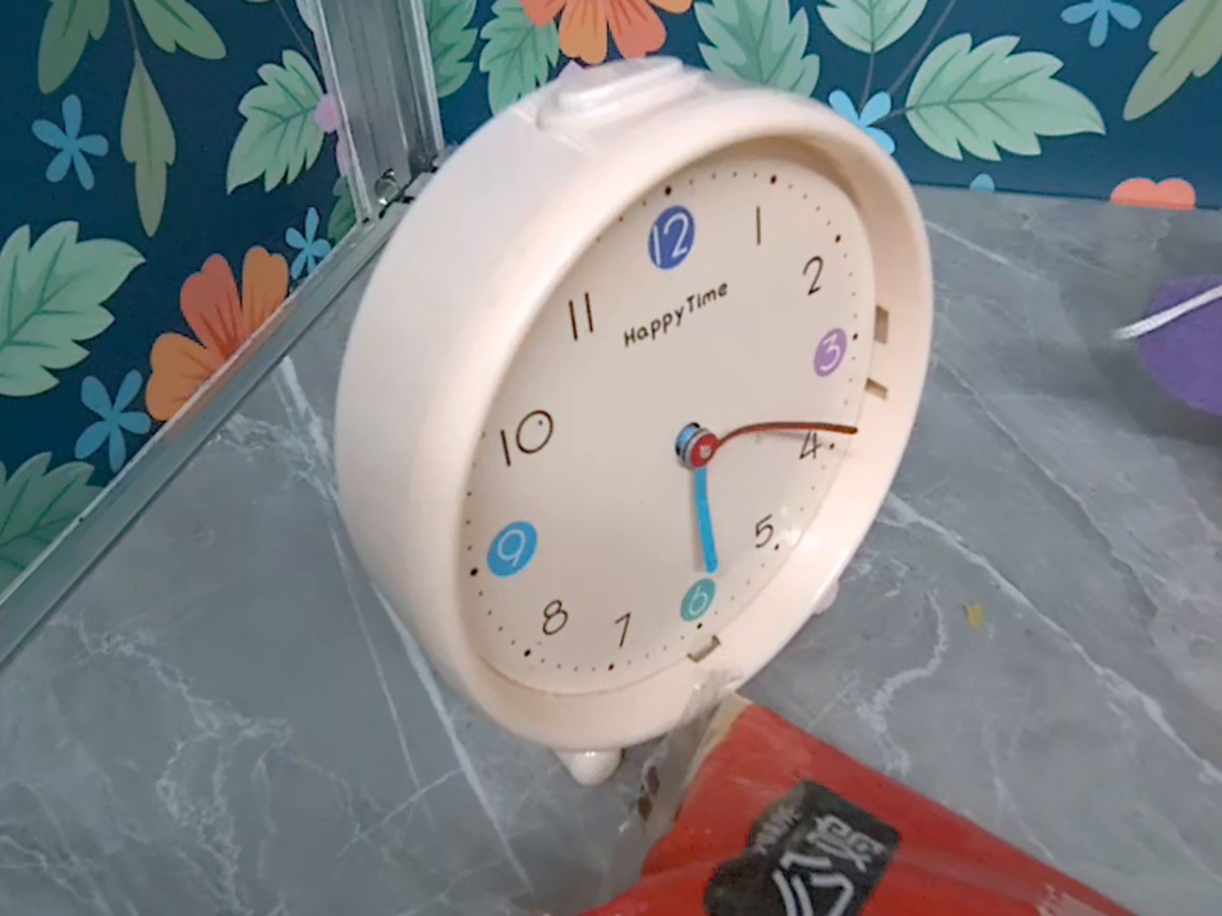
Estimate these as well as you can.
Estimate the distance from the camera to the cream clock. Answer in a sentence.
Along the camera's viewing axis, the cream clock is 17.9 cm out.

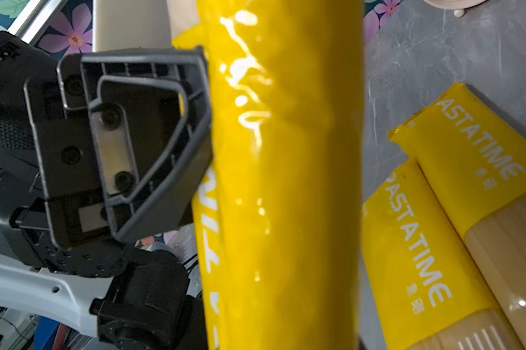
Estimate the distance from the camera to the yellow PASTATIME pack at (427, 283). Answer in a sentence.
Along the camera's viewing axis, the yellow PASTATIME pack at (427, 283) is 26.6 cm out.

